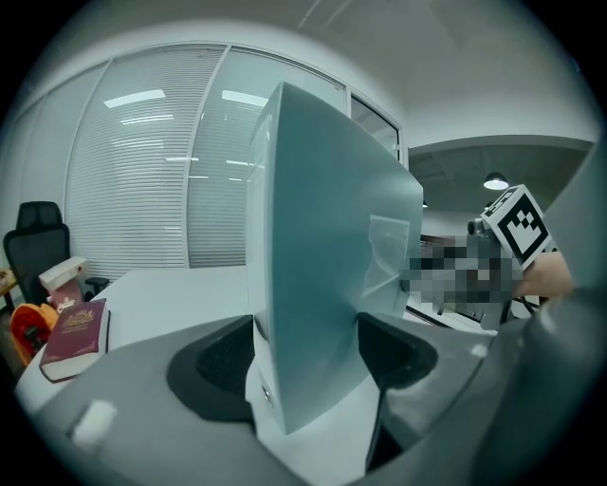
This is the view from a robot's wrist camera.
### Tell me how far into the scene point (431, 231) sits, measured from the camera. Use inches. Use a full sentence.
Looking through the camera, point (431, 231) is about 162.2 in away.

### How much distance separates the camera from point (420, 137), in inches? Use a full sentence.
The camera is separated from point (420, 137) by 48.0 in.

### Of point (234, 154) and point (321, 315), which lies nearer to the camera? Use a full sentence.
Comparing point (234, 154) and point (321, 315), the smaller distance from the camera belongs to point (321, 315).

### quick q: point (357, 268) farther from cam than point (207, 215)? (Y/N)
N

